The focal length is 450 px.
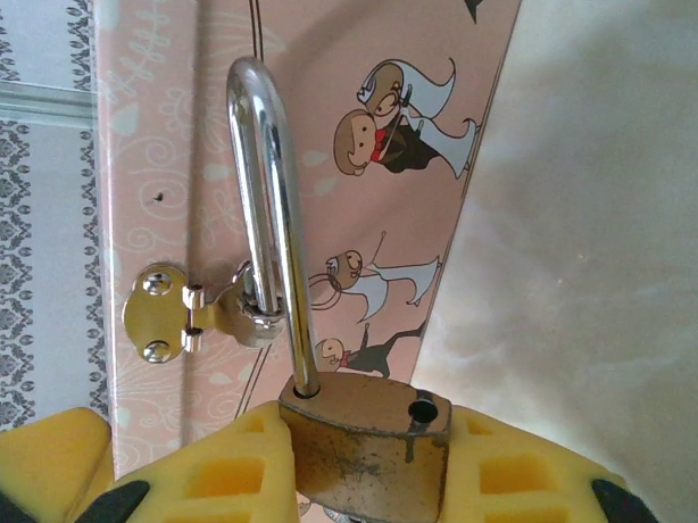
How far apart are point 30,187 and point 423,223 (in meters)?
0.703

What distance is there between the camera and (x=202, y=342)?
0.106 metres

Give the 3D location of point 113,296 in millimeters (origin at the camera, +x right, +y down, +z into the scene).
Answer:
(-49, 7, 92)

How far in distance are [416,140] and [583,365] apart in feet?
0.205

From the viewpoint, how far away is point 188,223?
0.092 metres

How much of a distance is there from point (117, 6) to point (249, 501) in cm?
7.6

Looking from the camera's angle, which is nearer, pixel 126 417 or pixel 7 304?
pixel 126 417

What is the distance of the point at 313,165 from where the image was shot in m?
0.099

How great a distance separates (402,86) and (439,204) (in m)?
0.033

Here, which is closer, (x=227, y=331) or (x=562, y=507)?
(x=562, y=507)

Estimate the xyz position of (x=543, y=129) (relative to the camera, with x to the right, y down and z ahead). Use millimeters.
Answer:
(43, -29, 98)

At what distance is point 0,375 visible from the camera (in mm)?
572

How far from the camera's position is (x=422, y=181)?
114 millimetres

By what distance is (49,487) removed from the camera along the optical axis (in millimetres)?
124

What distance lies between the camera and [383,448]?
7.3 centimetres

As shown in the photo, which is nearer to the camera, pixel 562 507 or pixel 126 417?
pixel 562 507

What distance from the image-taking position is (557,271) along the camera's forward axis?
0.097 m

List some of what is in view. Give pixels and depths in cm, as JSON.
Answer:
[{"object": "pink tin", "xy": [332, 111], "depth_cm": 9.5}]
